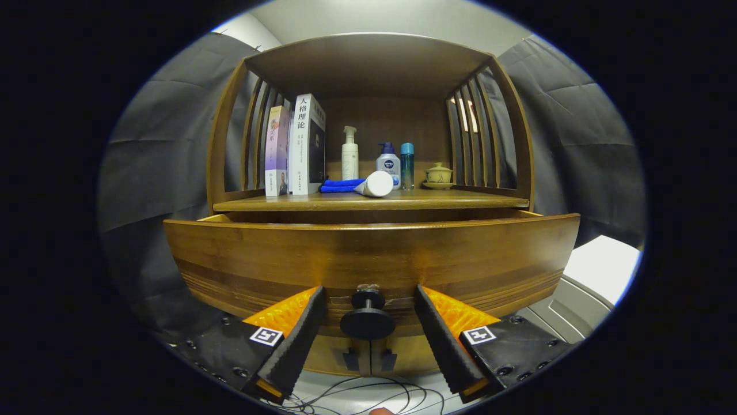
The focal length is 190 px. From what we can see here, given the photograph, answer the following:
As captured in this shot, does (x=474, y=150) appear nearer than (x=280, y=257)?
No

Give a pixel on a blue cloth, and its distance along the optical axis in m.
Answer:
(341, 183), 0.409 m

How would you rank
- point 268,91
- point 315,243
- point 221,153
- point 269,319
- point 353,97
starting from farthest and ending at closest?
point 353,97 → point 268,91 → point 221,153 → point 315,243 → point 269,319

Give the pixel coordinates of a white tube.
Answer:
(375, 184)

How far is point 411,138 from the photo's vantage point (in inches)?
21.70

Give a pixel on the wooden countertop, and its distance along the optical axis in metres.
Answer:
(460, 202), 0.235 metres

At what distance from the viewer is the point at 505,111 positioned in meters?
0.851

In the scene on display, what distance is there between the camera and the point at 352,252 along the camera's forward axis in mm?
138

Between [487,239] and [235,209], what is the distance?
1.070 feet

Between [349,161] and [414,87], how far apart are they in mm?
354

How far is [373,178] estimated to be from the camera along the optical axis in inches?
9.76

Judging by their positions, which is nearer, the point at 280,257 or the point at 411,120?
the point at 280,257

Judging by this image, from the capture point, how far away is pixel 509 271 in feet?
0.470

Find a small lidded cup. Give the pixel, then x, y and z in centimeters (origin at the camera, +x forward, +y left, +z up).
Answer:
[439,175], at (46.9, -17.8, 12.1)

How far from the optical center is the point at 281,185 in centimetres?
37.7

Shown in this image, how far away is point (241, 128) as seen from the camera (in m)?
0.641

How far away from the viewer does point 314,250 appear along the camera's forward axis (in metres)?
0.138

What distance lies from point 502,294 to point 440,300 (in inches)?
3.94

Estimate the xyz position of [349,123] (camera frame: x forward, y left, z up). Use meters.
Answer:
(0.541, 0.072, 0.339)

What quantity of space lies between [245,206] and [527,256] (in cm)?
36.6

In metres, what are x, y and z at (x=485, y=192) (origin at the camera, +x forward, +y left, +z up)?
(0.375, -0.259, 0.059)
